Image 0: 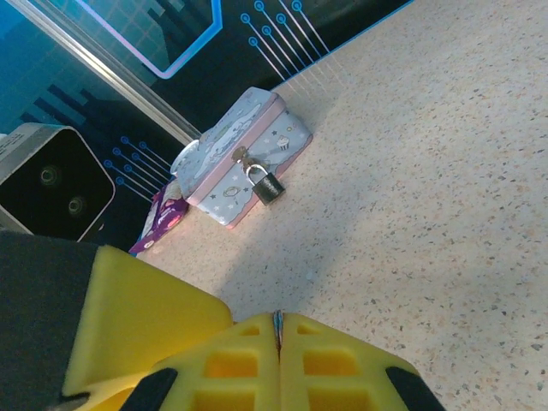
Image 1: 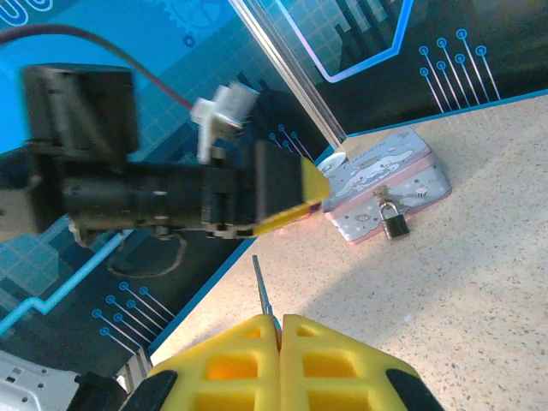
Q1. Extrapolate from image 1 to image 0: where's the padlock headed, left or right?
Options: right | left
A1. left

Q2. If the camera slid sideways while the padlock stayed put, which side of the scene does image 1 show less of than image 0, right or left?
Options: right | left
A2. right

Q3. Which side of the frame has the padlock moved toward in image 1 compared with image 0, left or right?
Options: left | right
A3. right

